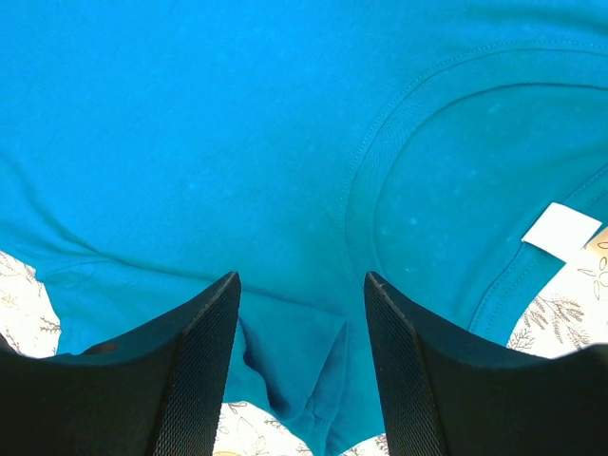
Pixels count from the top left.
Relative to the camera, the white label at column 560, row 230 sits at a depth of 7.2 inches.
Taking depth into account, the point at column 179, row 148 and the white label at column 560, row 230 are 8.4 inches apart.
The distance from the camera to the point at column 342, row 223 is 8.3 inches.
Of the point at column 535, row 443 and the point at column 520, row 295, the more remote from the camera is the point at column 520, row 295.
